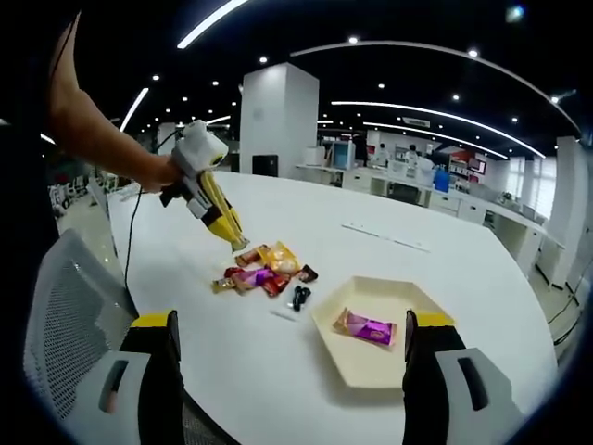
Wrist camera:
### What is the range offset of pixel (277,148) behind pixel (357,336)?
266.6cm

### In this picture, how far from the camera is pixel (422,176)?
200.4cm

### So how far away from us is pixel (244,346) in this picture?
20.9cm

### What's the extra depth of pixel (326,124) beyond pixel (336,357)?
560.8cm

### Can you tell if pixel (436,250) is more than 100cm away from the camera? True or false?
false

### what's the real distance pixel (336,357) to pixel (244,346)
11.5cm

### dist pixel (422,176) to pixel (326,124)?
469.0cm

